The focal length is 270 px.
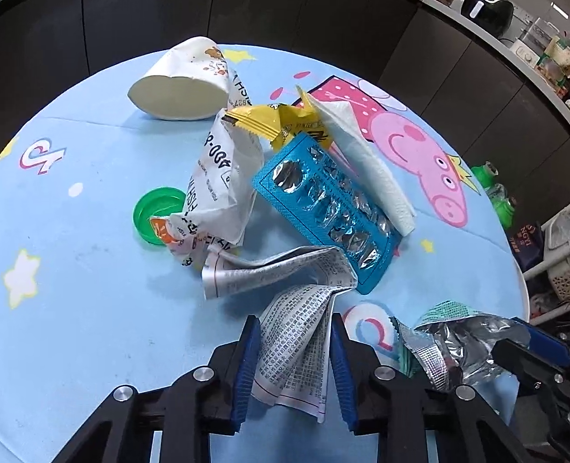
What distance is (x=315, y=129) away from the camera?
184mm

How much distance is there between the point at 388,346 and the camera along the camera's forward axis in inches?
5.70

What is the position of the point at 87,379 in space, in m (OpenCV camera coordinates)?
(-0.106, 0.073, 0.097)

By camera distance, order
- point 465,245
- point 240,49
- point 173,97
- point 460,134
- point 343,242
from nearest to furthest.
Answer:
point 343,242 < point 173,97 < point 465,245 < point 240,49 < point 460,134

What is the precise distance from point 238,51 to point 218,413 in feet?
1.243

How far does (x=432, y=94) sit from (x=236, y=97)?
1366 mm

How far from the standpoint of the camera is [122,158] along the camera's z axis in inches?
6.84

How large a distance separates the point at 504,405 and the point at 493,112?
129.1 cm

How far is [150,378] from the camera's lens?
0.356 feet

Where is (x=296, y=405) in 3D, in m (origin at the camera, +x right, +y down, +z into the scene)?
(0.005, 0.076, 0.102)

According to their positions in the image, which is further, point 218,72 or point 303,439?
point 218,72

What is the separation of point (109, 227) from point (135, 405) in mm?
121

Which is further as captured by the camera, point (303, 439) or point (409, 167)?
point (409, 167)

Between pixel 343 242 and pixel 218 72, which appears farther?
pixel 218 72

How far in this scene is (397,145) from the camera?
10.12 inches

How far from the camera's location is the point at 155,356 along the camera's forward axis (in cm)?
11.5

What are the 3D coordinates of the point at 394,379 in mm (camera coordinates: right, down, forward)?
(33, 43, 67)

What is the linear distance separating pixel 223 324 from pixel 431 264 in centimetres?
15.5

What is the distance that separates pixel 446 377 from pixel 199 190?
154 millimetres

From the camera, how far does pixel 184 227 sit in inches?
4.48

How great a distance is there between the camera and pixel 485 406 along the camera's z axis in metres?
0.048

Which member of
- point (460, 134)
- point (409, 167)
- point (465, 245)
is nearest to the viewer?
point (465, 245)

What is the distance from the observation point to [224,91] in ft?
0.612
